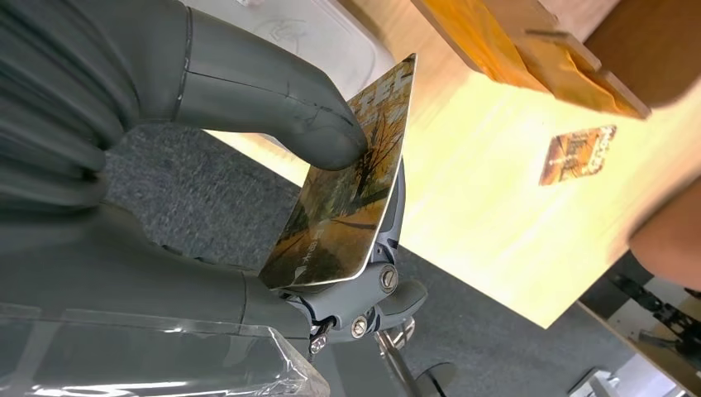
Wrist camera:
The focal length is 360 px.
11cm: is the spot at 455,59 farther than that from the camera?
yes
